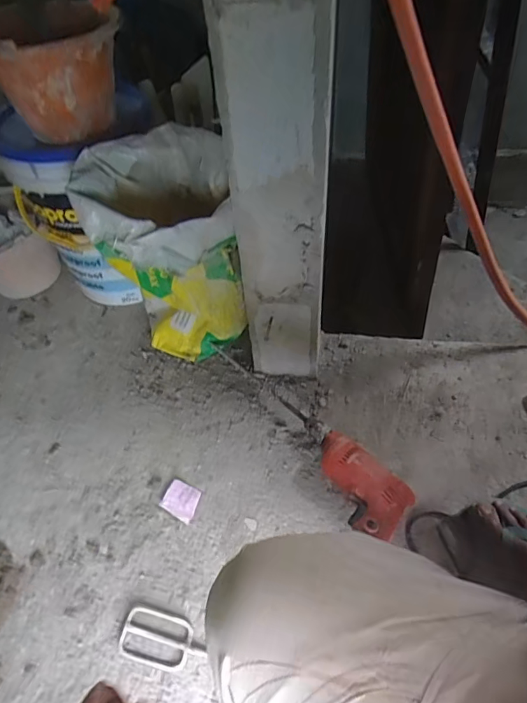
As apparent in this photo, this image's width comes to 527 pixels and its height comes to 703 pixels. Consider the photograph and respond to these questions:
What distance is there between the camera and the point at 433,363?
2.951ft

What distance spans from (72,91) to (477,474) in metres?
0.912

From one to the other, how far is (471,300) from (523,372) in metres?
0.377

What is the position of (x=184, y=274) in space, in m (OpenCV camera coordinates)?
(-0.131, -0.128, 0.740)

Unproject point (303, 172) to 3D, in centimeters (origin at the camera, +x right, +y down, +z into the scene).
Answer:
(4.9, -21.9, 55.2)

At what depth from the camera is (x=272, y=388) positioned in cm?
89.2

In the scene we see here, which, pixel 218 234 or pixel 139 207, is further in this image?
pixel 139 207

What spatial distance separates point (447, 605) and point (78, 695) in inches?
21.56

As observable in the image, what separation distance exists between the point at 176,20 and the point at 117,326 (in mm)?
731

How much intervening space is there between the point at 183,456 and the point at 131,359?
265mm

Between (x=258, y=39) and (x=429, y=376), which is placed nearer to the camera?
(x=258, y=39)

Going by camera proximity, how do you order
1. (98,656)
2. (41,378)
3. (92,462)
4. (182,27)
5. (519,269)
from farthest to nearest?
(519,269)
(182,27)
(41,378)
(92,462)
(98,656)

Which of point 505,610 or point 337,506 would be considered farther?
point 337,506

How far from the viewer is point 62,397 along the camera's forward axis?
911 millimetres

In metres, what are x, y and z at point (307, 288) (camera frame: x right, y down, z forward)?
(0.068, -0.098, 0.703)

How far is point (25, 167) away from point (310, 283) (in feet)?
1.756

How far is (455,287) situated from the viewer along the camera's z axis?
130.1cm

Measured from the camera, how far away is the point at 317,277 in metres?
0.682

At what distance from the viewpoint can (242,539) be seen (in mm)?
720

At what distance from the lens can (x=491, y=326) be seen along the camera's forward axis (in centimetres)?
119.5

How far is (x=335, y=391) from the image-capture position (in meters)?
0.863

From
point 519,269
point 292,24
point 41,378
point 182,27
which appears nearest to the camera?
point 292,24

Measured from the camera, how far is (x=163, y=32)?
43.18 inches
